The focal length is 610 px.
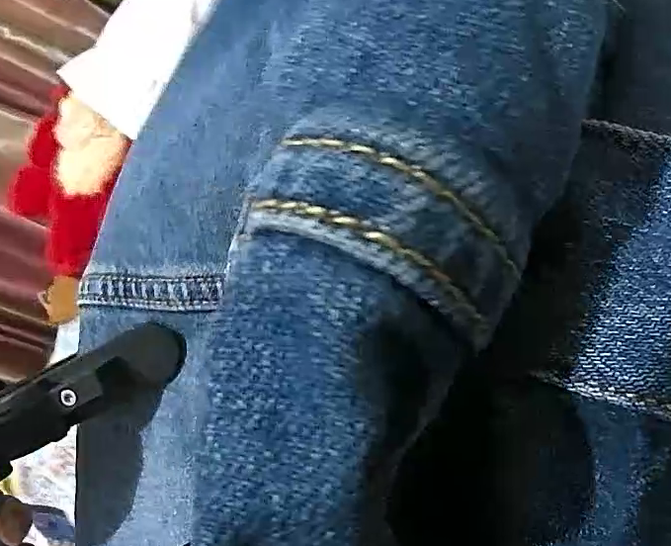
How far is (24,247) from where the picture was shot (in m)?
1.667

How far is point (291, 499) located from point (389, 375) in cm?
1.8

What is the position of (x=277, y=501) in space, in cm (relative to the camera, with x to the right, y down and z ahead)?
(-0.7, 2.5, 6.3)

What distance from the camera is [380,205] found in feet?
0.219

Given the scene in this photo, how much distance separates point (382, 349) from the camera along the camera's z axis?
0.215 feet

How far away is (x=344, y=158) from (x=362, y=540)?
1.69 inches

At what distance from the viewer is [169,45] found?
2.009 feet

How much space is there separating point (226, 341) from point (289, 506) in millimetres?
20

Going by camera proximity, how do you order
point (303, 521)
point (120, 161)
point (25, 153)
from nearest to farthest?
point (303, 521)
point (120, 161)
point (25, 153)

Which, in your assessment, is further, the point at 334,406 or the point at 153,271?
the point at 153,271

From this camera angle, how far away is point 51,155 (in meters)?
0.679

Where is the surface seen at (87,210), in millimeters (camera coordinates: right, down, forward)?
(-280, -68, 637)

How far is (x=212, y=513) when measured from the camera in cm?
6.5

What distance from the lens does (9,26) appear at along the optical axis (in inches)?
61.34

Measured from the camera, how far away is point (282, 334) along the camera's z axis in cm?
6.7

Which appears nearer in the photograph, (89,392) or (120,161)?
(89,392)

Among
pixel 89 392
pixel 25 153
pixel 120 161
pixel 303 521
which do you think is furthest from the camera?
pixel 25 153

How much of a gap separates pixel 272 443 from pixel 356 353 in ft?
0.045

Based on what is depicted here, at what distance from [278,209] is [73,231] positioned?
64.6 cm

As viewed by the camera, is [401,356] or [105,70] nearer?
[401,356]

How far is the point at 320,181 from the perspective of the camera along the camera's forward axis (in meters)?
0.069

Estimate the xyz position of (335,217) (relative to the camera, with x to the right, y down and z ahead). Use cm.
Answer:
(0.0, -0.6, 6.7)
